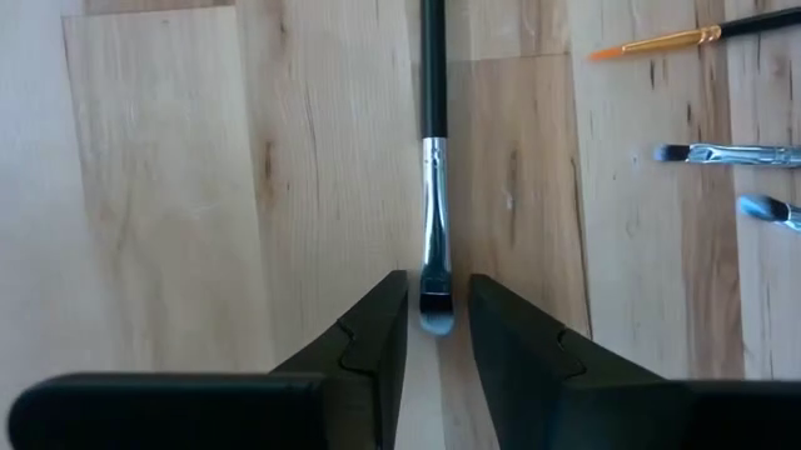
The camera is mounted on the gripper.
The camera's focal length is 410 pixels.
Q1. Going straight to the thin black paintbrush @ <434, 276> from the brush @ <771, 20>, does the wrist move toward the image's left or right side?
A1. left

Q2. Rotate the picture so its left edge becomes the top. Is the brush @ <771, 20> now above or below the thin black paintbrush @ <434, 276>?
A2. below

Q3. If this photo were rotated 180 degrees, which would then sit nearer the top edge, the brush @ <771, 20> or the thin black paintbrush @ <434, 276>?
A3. the thin black paintbrush

